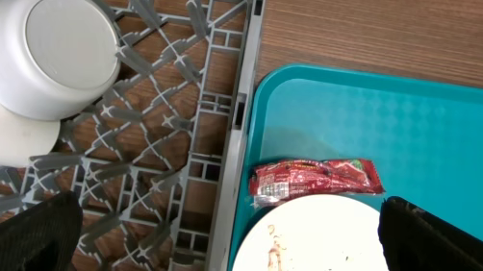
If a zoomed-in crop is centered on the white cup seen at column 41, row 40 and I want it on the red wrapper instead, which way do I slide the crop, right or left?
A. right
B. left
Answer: A.
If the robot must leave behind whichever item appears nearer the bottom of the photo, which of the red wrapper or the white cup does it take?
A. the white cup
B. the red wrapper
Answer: A.
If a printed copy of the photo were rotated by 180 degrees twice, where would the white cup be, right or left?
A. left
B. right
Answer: A.
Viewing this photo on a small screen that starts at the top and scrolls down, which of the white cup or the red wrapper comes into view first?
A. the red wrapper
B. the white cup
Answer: B.
